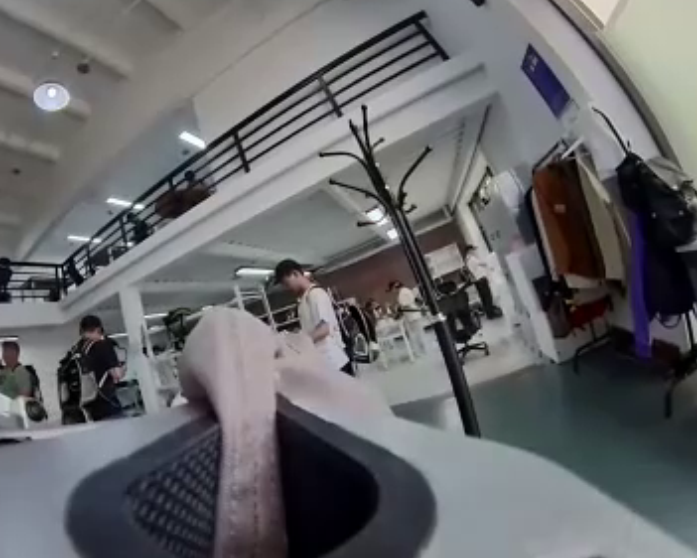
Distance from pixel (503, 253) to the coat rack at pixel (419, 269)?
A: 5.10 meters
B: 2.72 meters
B
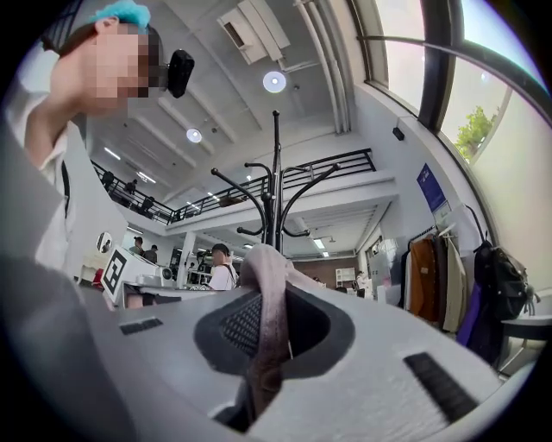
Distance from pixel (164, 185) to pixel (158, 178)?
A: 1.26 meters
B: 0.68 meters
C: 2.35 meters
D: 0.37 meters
B
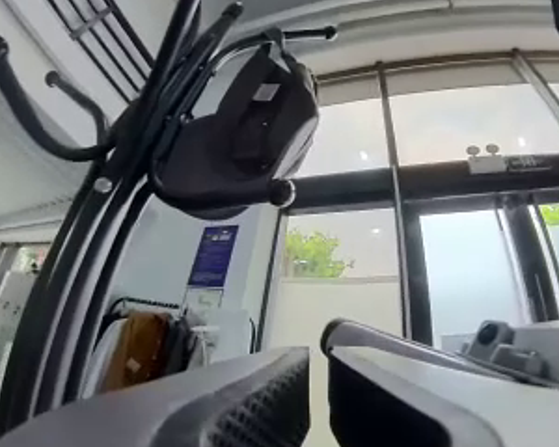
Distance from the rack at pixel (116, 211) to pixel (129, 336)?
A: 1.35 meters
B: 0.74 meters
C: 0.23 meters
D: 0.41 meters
A
